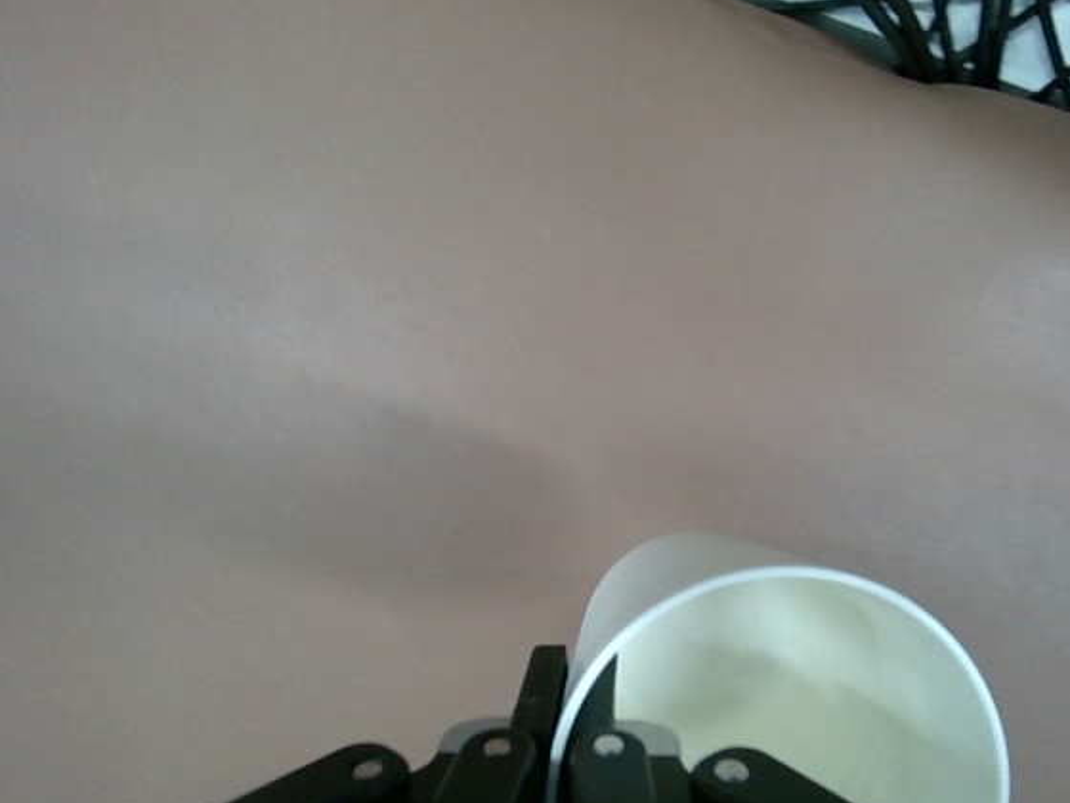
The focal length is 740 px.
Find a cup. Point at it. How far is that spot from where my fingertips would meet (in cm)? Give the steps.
Where the fingertips would meet: at (571, 716), depth ≈ 16.4 cm
Cup: at (746, 647), depth ≈ 20.0 cm
Ahead = object depth - fingertip depth = 20.0 - 16.4 = 3.6 cm
Right of the fingertips ≈ 4.5 cm
Down from the fingertips ≈ -0.5 cm
Total distance = √(ahead² + right² + down²) = √(3.6² + 4.5² + (-0.5)²) = 5.8 cm
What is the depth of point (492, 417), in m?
0.298
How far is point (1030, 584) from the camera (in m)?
0.311
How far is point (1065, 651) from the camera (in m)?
0.313
